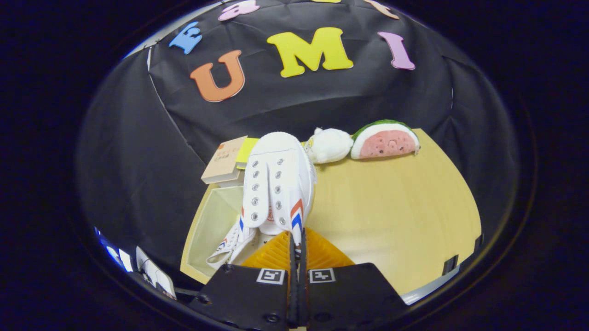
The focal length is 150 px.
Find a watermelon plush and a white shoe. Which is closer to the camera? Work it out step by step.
Watermelon plush: pixel (385, 138), depth ≈ 45.0 cm
White shoe: pixel (281, 175), depth ≈ 15.0 cm
Compare the depths: 15.0 < 45.0
Closer: white shoe
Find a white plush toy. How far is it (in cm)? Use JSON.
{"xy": [328, 145], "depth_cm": 50.7}
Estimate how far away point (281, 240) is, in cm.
11.8
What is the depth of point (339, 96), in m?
0.593
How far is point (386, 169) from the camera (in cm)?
47.0
